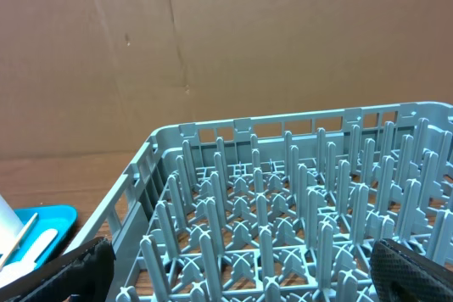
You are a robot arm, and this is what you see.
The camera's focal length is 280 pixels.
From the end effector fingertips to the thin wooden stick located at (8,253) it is 401 millimeters.
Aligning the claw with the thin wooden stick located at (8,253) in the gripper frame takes 298 millimeters left and 190 millimeters down.
